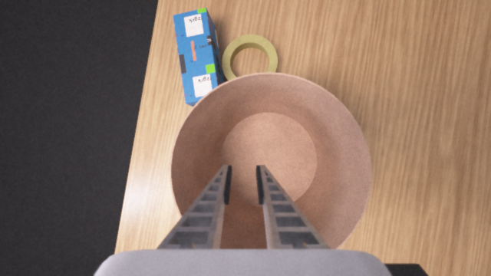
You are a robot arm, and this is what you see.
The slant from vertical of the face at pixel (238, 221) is 7 deg.
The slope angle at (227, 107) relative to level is 84 deg.
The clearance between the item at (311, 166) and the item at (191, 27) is 30mm.
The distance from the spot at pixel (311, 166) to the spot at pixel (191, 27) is 340mm.
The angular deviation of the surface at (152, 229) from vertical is 90 deg.
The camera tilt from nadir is 7 deg.
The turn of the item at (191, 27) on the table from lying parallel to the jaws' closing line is 81 deg.
